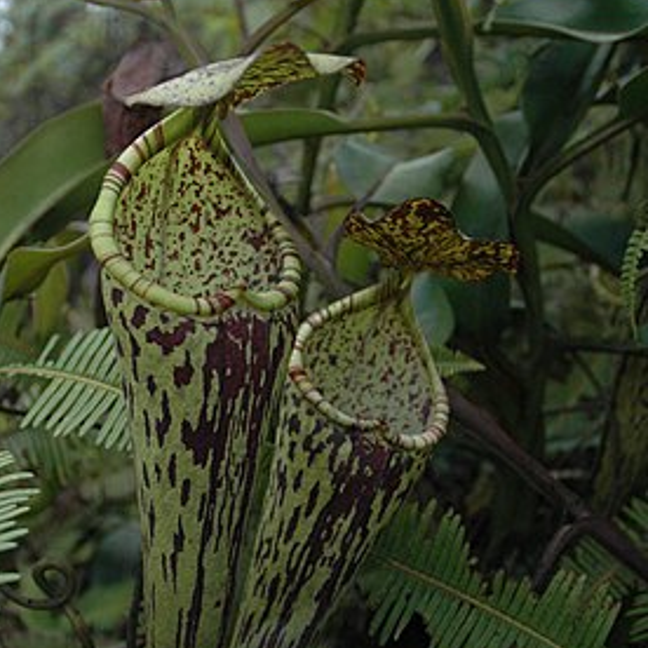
- the pitcher mouth at pixel (191, 226) real width (centimetres): 8.6
